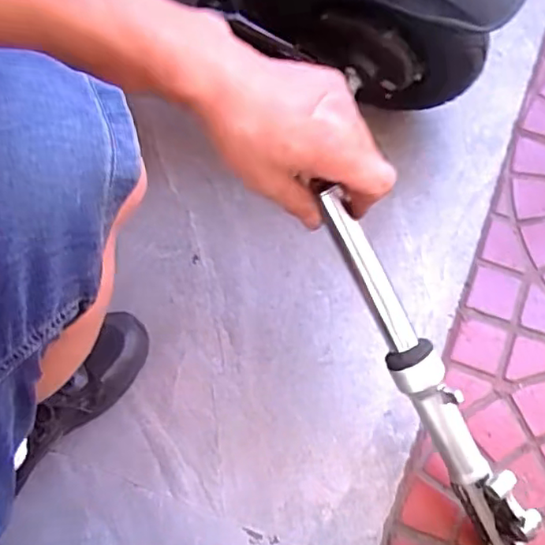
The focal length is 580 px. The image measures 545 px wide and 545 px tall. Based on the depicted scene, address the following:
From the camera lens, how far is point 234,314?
68.9 cm

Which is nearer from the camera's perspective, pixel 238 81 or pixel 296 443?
pixel 238 81

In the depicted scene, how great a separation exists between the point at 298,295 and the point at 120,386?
22.9cm

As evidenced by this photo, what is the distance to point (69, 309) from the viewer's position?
0.357 meters

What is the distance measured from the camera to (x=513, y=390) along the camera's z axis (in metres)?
0.603

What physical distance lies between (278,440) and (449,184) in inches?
14.59

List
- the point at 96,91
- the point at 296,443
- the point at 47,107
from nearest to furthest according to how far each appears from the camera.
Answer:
the point at 47,107 < the point at 96,91 < the point at 296,443

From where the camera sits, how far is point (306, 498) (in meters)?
0.586

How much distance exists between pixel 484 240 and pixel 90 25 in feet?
1.564

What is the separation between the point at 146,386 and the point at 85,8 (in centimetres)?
42.3

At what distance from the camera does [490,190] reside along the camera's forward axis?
27.62 inches

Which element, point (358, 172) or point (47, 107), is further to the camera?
point (358, 172)

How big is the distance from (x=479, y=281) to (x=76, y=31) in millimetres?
474

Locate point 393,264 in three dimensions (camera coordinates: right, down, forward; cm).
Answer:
(14.4, -0.8, 68.2)

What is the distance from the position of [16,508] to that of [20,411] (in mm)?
309

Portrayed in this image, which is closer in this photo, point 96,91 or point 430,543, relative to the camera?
point 96,91

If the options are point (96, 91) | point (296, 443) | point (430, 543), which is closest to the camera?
point (96, 91)

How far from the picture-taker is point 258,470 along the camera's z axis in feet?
2.001

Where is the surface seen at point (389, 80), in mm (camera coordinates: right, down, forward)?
(133, -211, 671)

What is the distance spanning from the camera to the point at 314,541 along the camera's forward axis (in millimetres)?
567

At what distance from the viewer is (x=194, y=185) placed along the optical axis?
0.776 m

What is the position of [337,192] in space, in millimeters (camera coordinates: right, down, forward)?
(52, -60, 460)

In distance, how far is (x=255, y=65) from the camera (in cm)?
40.9
